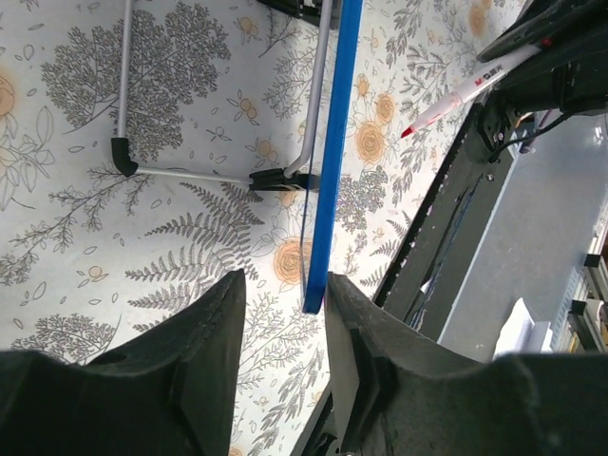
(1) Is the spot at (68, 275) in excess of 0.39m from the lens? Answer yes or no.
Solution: No
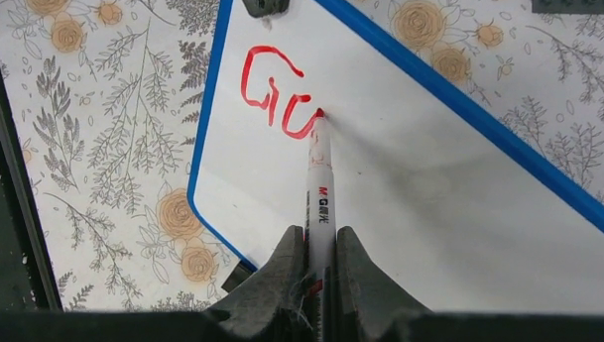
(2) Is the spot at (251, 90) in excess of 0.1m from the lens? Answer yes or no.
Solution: Yes
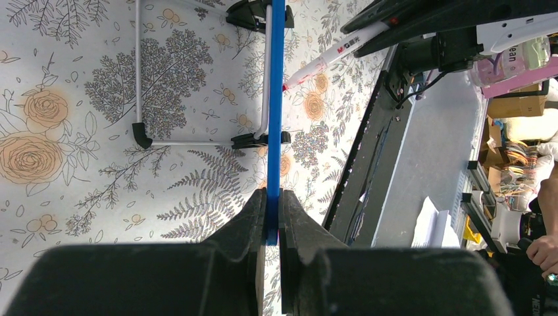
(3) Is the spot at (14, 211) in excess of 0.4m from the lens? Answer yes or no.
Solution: No
